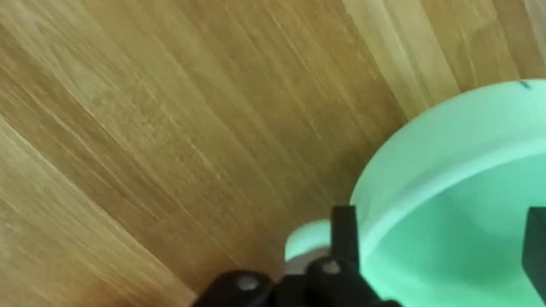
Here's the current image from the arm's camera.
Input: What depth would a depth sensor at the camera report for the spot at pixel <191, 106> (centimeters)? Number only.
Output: 23.7
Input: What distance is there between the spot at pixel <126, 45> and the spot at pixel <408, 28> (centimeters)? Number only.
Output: 11.6
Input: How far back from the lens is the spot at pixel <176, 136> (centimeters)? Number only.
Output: 24.3
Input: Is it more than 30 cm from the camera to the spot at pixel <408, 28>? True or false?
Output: False
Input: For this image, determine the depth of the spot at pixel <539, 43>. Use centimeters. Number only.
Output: 23.7
